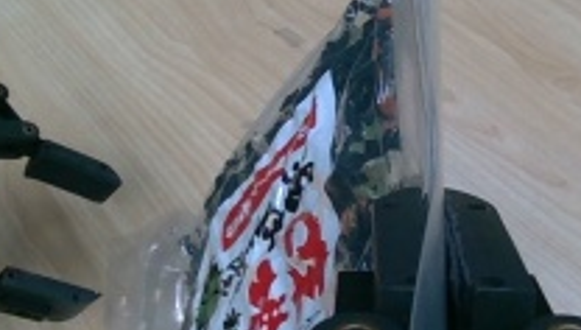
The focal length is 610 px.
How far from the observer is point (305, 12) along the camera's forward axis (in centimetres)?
41.8

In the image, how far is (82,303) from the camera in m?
0.27

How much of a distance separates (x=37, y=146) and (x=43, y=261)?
6.9 cm

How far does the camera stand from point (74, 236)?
34.8 centimetres

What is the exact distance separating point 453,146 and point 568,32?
116mm

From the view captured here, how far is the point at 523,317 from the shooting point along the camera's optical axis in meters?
0.07

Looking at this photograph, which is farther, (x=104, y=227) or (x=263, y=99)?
(x=263, y=99)

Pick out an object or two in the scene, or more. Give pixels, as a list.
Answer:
- bag (289, 230)

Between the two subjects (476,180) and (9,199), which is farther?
(9,199)

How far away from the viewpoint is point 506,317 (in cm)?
7.5

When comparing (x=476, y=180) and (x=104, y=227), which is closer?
(x=476, y=180)

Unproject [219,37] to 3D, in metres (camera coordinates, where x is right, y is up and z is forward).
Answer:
(-0.044, 0.082, 0.418)

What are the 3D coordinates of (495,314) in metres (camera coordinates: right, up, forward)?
(0.027, -0.019, 0.075)

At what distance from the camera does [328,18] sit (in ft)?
1.35

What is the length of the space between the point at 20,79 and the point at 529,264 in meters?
0.34

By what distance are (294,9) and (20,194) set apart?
20.4 cm

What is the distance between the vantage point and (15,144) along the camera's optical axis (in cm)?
30.0

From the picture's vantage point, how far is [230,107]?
0.38 metres
